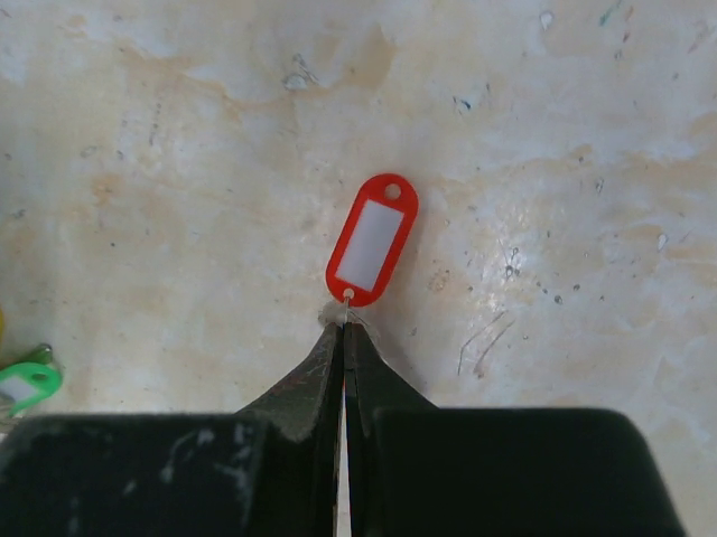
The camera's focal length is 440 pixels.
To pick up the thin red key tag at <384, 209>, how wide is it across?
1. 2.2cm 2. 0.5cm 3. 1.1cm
1.
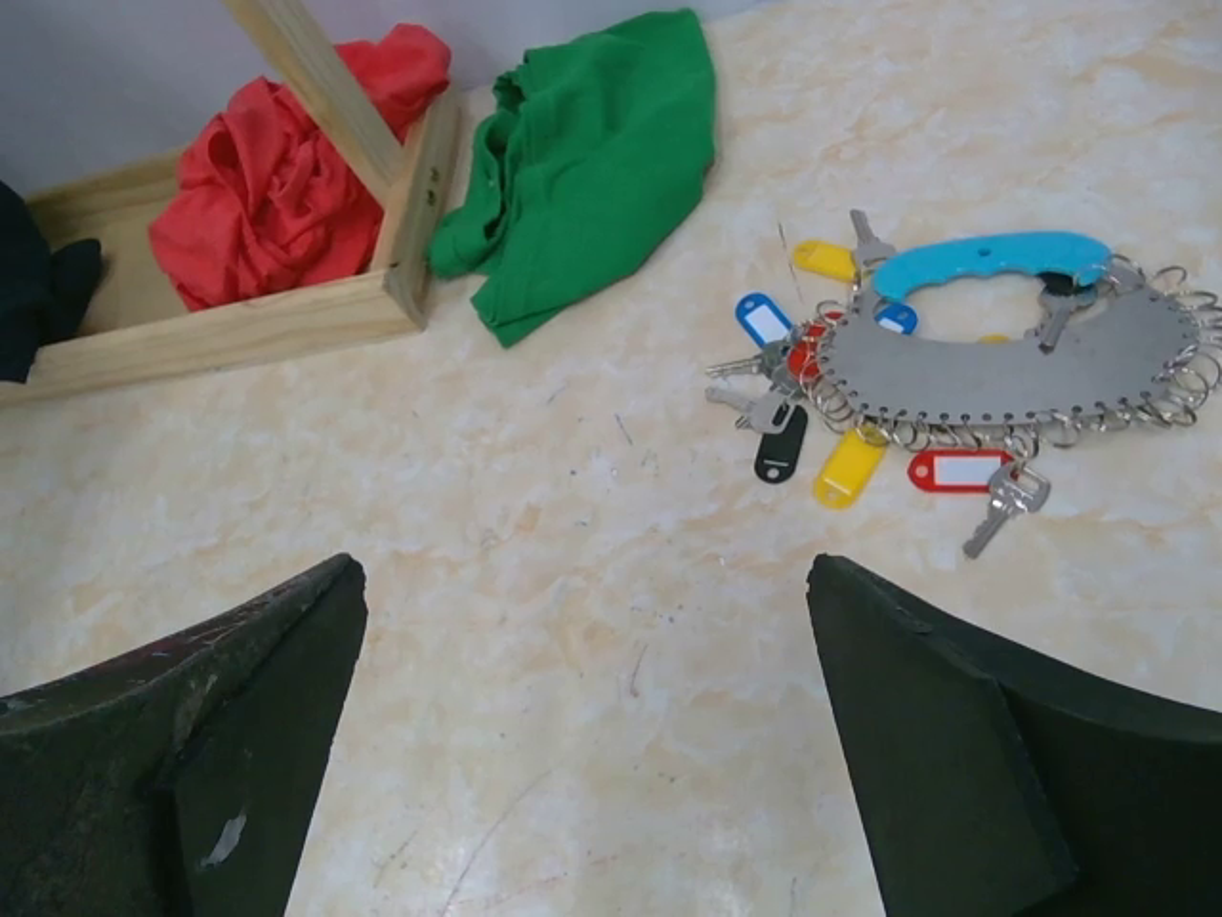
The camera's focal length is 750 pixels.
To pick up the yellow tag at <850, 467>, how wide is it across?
2.3cm
